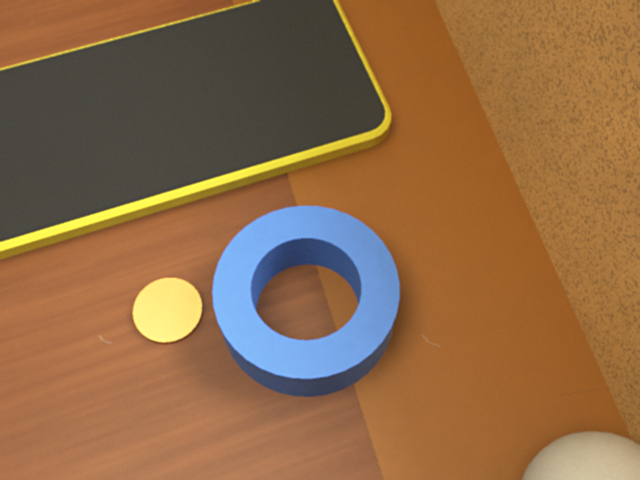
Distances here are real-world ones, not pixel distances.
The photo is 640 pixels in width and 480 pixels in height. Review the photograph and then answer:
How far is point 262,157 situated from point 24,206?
0.08 m

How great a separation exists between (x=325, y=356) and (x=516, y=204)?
0.290ft

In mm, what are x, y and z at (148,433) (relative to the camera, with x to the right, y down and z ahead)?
(-50, 56, 222)

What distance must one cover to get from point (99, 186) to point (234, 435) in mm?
92

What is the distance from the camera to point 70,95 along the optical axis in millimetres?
265

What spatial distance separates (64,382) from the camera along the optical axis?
0.23 meters

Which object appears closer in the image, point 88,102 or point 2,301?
point 2,301

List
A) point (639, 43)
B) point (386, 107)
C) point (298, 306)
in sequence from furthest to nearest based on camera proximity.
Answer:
point (386, 107)
point (298, 306)
point (639, 43)

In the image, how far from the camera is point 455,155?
263 mm

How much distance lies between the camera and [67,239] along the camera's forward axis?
25.0 cm

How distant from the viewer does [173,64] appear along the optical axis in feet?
0.89

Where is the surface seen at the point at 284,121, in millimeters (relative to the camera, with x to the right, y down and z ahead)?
(-12, -40, 260)

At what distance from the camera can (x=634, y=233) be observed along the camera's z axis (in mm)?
191

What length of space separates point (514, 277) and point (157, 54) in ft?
0.48

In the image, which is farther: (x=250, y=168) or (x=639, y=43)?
(x=250, y=168)

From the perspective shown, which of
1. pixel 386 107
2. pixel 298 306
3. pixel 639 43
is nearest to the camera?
pixel 639 43

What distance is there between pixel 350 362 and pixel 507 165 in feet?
0.31

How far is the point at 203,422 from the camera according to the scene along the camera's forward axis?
0.733ft

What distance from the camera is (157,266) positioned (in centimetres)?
24.6

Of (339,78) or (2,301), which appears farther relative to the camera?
(339,78)

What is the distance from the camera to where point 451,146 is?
26.5 cm

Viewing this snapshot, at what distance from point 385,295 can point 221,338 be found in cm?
5.3

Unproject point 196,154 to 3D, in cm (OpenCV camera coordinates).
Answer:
(-4.1, -2.8, 25.4)
